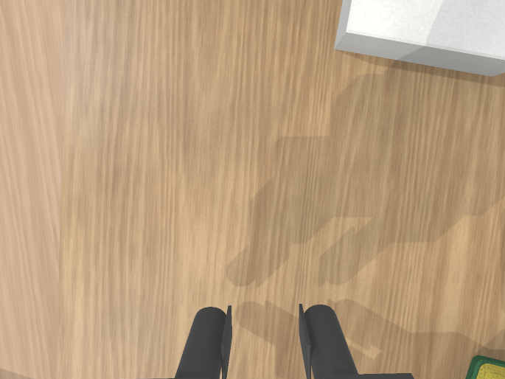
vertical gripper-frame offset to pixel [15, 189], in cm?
Estimate: 4.5 cm up.
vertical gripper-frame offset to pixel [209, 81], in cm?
Estimate: 8.8 cm up.
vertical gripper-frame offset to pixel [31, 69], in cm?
Estimate: 9.3 cm up.
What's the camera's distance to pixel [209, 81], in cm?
About 17.2 cm from the camera.
